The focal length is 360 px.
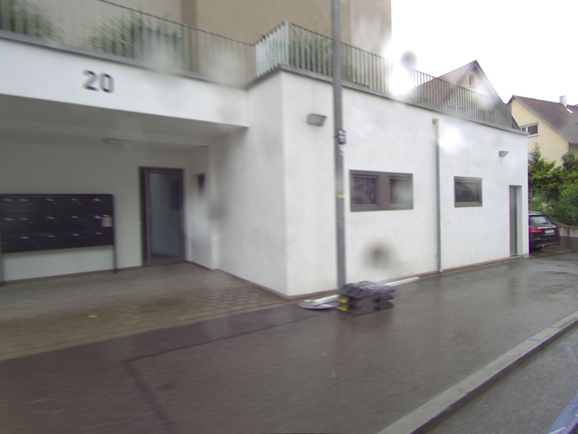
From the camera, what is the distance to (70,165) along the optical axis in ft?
23.2

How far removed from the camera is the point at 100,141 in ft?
24.2

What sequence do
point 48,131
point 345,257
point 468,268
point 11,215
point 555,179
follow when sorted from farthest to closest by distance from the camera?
1. point 555,179
2. point 468,268
3. point 11,215
4. point 48,131
5. point 345,257

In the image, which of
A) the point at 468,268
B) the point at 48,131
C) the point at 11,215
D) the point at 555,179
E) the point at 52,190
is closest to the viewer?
the point at 48,131

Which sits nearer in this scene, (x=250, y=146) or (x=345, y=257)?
(x=345, y=257)

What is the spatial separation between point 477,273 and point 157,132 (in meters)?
7.98

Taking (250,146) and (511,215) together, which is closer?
(250,146)

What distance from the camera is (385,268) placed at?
690 cm

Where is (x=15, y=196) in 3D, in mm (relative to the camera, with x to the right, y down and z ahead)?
(-4770, -337, 6452)

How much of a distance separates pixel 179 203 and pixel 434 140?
19.6 feet

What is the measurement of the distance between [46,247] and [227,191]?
3361mm

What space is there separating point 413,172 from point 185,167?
16.8 feet

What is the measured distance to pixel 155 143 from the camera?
23.1 feet

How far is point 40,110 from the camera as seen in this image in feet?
16.7

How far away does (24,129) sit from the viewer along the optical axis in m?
5.68

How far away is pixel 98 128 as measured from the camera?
6198mm

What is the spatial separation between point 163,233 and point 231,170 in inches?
184

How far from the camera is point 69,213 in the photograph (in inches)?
272

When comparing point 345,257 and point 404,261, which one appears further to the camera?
point 404,261

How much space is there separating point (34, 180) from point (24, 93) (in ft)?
9.18

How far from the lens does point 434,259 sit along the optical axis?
7906 mm

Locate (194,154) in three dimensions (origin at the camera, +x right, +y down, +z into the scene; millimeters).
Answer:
(-2094, -1343, 8070)

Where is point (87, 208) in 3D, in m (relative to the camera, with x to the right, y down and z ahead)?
(-3.88, -0.16, 7.07)
